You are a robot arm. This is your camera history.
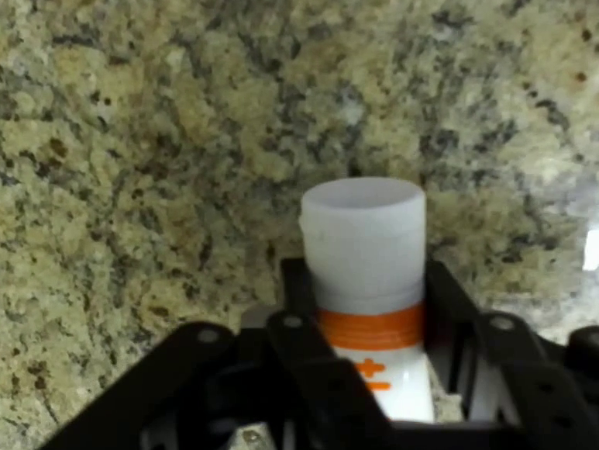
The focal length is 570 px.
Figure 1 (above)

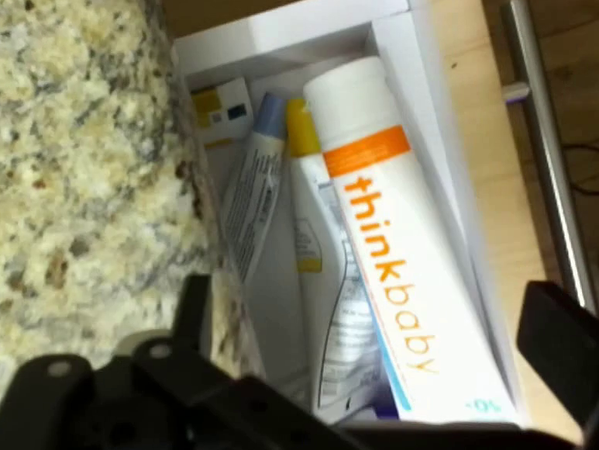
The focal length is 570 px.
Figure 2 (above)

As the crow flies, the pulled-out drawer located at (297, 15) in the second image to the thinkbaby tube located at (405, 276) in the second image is 12 cm.
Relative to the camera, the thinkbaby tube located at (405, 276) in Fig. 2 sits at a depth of 24 cm.
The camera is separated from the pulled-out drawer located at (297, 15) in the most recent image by 24 cm.
